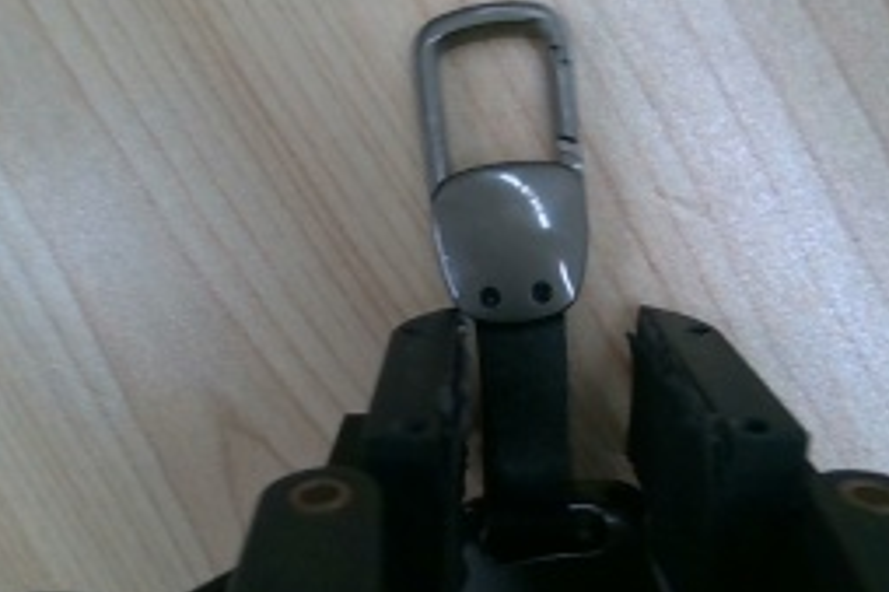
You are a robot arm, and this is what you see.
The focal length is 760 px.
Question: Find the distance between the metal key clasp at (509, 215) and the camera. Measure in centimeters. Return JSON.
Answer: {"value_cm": 8.7}

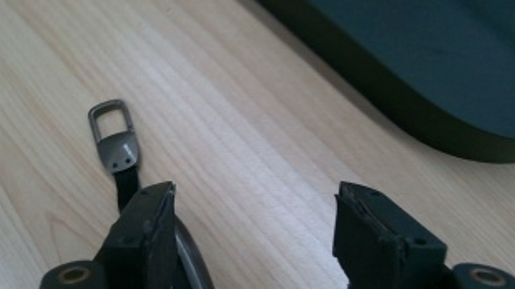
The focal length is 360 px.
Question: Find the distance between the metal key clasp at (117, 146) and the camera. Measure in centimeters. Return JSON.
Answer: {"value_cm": 18.2}

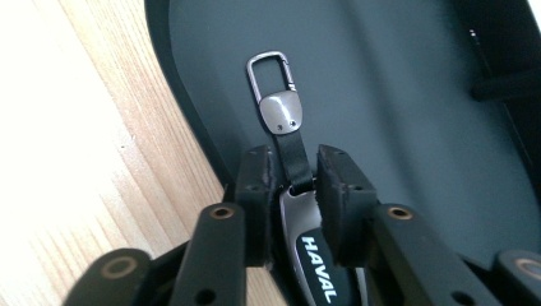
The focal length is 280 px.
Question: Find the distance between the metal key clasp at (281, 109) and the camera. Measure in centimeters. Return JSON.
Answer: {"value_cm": 13.9}

